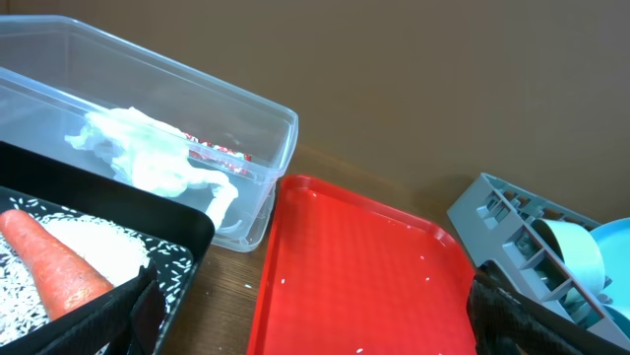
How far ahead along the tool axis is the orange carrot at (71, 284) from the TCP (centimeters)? Approximately 8.0 centimeters.
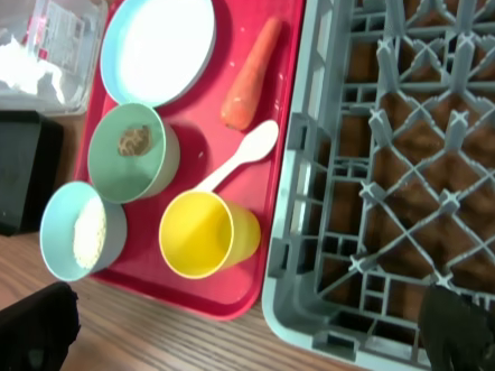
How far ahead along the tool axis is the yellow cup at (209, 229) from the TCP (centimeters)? Approximately 23.8 centimeters.
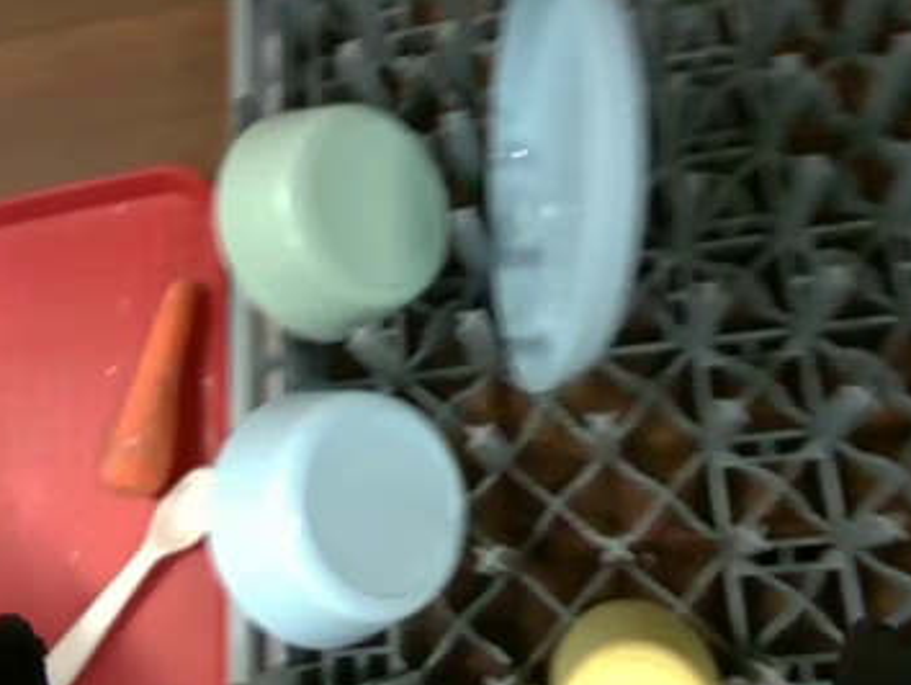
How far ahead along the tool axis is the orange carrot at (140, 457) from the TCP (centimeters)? Approximately 32.1 centimeters.
